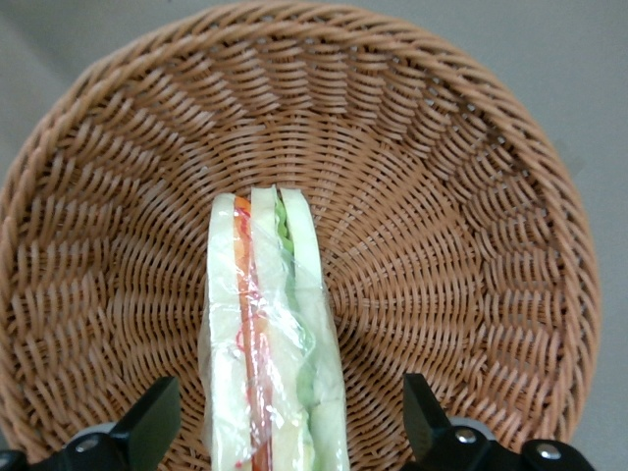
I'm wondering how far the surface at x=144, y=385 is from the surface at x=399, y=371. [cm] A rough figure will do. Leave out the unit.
15
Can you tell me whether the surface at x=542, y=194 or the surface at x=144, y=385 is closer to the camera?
surface at x=542, y=194
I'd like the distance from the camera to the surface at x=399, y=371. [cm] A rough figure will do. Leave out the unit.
22
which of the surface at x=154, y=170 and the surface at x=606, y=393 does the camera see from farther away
surface at x=606, y=393
